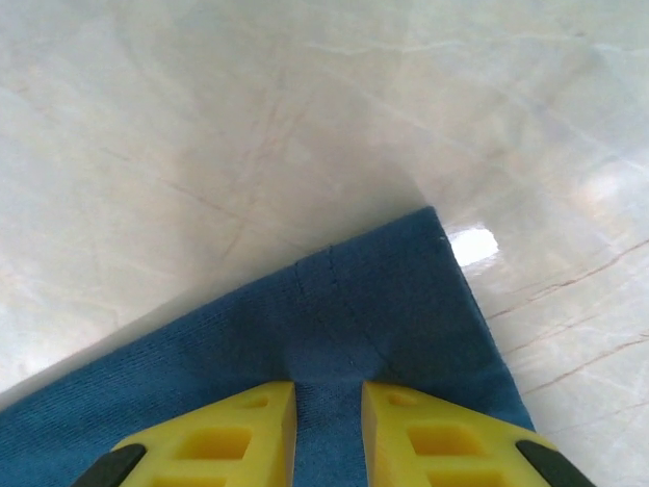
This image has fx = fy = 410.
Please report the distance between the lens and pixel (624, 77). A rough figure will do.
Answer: 7 cm.
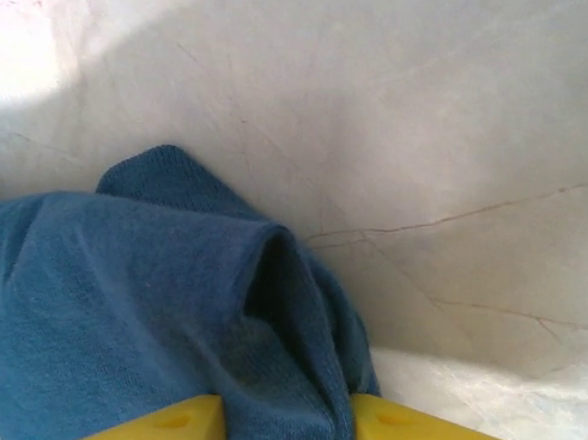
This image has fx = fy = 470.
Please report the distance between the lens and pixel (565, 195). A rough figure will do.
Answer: 7 cm.
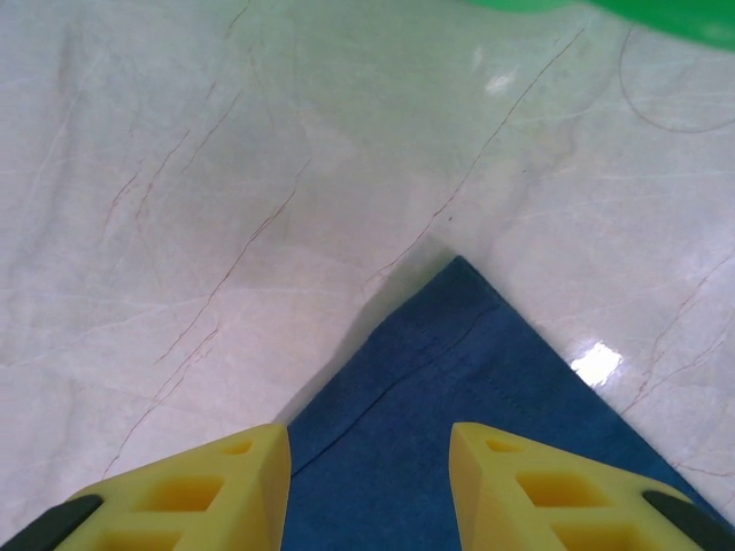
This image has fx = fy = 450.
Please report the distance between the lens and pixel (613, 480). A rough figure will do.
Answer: 7 cm.
